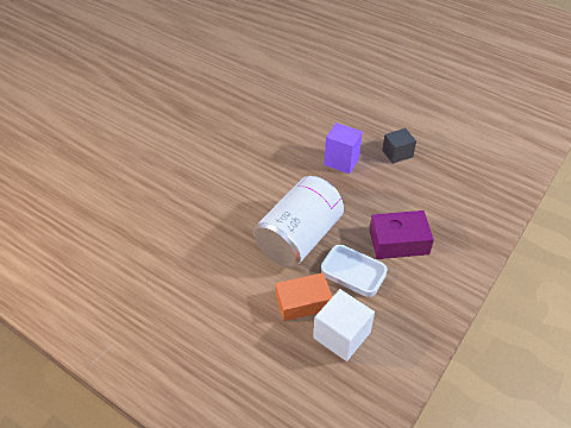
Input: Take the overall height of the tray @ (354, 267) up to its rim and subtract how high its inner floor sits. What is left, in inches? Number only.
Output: 0.3
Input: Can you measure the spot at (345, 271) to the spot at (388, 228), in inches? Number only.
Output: 3.2
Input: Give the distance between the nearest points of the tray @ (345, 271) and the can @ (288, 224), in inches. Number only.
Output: 0.8
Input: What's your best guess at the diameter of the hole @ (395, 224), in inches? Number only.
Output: 0.7
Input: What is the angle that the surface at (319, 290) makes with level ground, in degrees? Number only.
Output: 0
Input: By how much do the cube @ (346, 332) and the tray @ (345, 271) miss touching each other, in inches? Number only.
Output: 1.4
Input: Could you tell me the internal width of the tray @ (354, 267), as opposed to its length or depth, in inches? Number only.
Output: 1.8
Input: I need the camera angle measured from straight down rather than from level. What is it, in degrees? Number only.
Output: 41
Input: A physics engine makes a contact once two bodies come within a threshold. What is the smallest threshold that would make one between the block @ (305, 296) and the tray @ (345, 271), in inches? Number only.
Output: 0.4
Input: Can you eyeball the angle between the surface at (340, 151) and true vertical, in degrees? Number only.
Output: 0
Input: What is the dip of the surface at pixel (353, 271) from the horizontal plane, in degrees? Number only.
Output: 0
